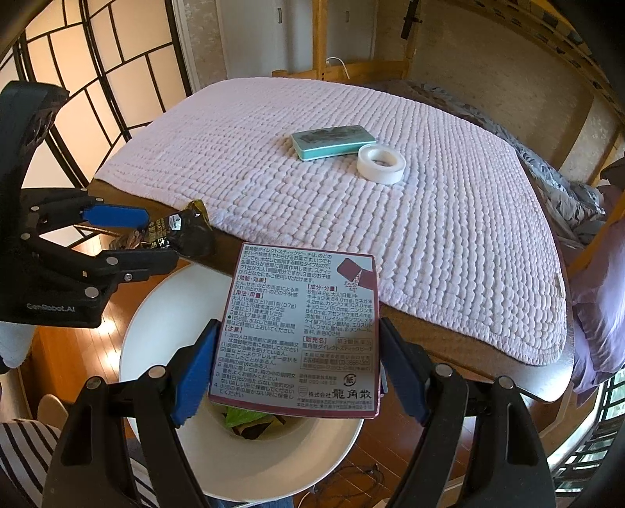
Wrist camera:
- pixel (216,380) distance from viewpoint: 8.9 centimetres
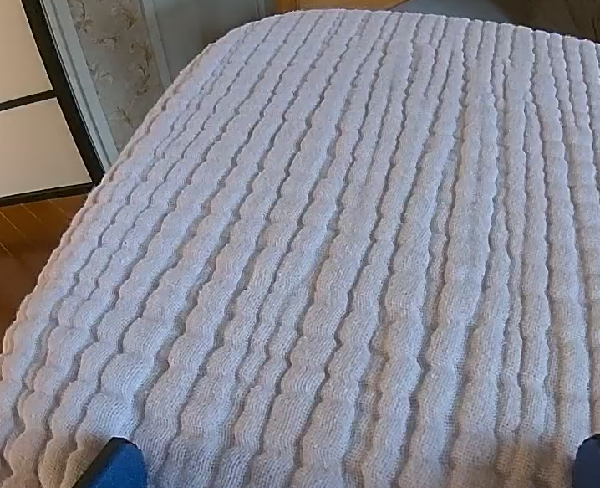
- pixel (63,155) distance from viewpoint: 105.7 centimetres
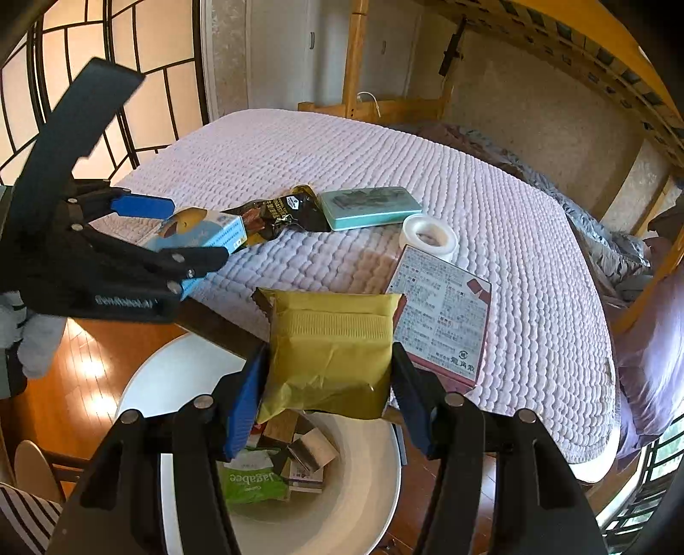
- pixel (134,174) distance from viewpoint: 25.3 centimetres
